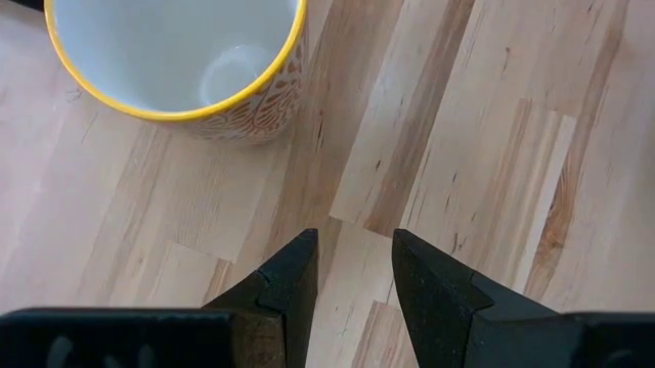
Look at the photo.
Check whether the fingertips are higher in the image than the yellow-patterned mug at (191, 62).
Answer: no
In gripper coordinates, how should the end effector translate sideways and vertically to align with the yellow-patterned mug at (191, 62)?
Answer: left by 3.7 in, up by 2.3 in
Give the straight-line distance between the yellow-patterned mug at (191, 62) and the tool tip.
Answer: 6.4 in
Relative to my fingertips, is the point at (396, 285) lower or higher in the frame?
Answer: lower
